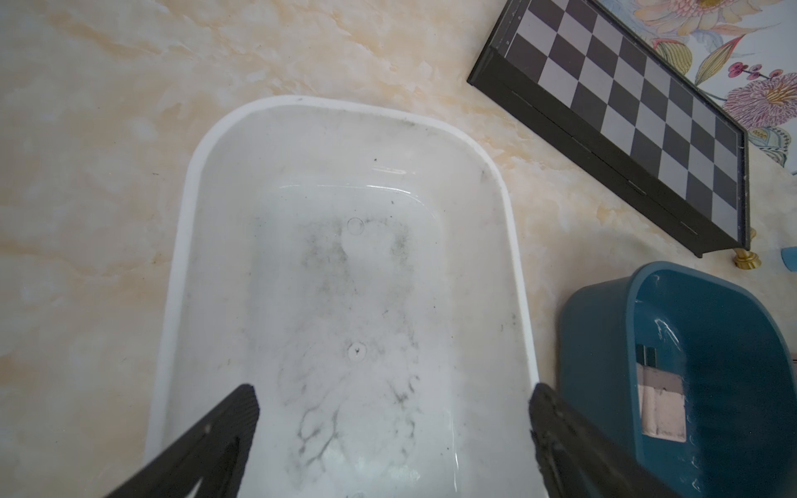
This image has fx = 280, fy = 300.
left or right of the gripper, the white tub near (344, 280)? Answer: Left.
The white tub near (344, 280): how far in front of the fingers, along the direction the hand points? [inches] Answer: Around 3.8 inches.
